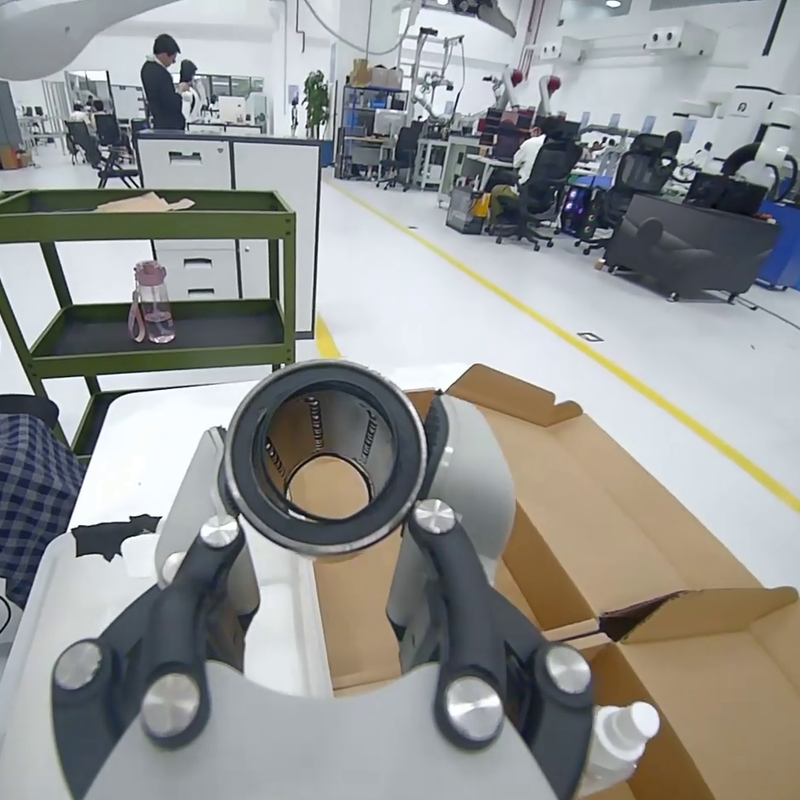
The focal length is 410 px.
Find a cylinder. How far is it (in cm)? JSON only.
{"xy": [405, 456], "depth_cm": 10.4}
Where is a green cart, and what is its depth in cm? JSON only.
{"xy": [150, 219], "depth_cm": 80.8}
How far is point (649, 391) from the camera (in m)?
1.891
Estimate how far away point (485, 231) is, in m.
4.236
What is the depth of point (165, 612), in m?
0.071
